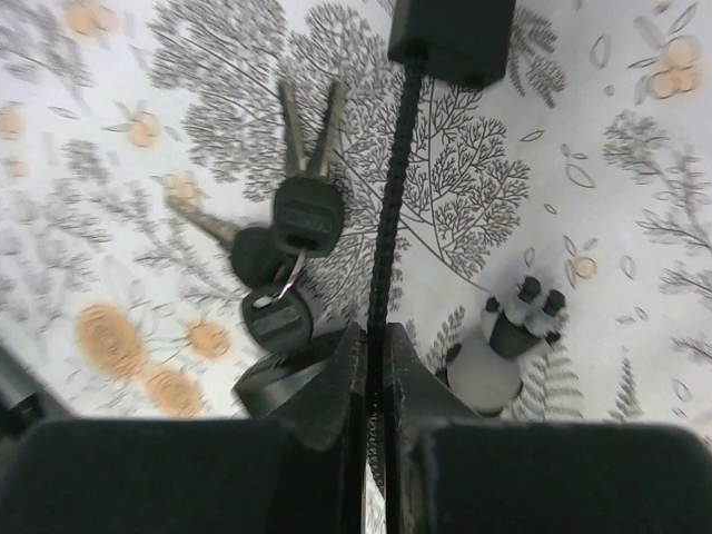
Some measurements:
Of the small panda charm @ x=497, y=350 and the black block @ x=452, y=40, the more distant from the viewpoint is the small panda charm.
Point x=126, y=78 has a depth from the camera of 7.7 inches.
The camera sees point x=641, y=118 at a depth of 5.8 inches.
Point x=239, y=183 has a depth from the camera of 7.7 inches.
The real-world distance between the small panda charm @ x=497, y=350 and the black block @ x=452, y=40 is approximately 4.1 inches.
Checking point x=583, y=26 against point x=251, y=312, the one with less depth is point x=583, y=26.
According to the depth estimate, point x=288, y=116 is 7.1 inches from the camera.
